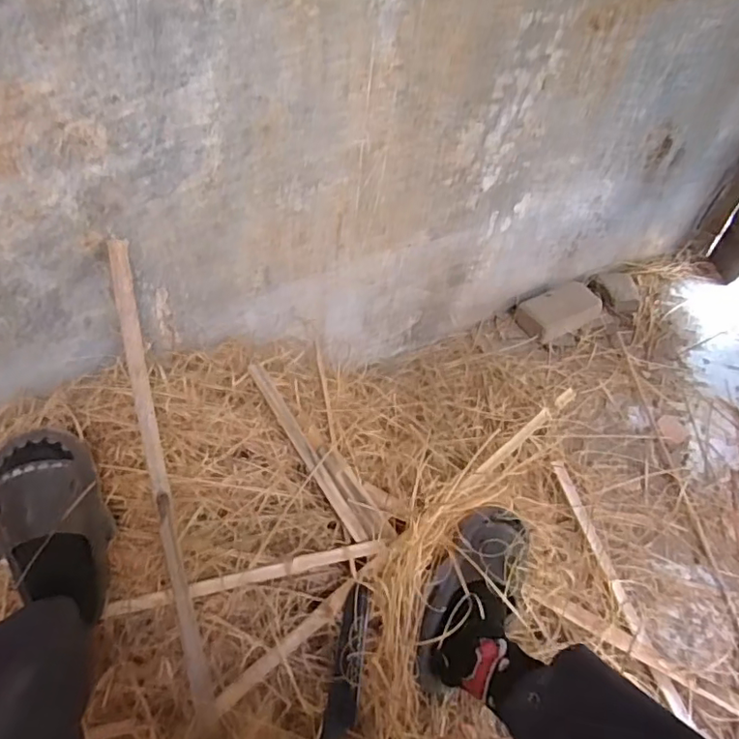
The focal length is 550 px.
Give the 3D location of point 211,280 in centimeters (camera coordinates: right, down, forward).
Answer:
(-24.9, -13.9, 86.7)

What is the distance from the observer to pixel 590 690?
1.940ft

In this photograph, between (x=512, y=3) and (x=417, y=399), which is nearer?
(x=512, y=3)

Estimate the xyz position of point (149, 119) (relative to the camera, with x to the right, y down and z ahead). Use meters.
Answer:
(-0.262, -0.297, 0.656)

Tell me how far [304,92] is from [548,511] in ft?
2.657

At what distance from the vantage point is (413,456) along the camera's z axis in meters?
1.024

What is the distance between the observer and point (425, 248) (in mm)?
1064

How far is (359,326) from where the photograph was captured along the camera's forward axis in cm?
113.2

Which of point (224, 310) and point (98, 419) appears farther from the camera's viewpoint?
point (224, 310)

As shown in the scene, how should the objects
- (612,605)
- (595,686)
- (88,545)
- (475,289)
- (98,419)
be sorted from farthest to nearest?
(475,289), (612,605), (98,419), (88,545), (595,686)

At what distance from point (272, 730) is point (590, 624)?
509 mm

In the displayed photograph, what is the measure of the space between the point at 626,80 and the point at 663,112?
0.577 feet

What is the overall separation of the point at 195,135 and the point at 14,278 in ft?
0.966

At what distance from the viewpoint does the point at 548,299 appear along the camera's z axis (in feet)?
4.513

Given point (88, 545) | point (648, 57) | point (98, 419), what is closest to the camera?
point (88, 545)

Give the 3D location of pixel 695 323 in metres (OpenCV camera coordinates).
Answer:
(0.846, -0.119, 1.429)

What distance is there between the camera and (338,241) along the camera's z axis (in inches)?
37.20

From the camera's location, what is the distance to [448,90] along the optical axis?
2.736 ft

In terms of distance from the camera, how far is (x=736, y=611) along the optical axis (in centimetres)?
95.3

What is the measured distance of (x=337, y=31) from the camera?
68.9cm

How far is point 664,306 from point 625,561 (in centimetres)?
76.7

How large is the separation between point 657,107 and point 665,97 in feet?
0.071

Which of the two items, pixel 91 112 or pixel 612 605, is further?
pixel 612 605
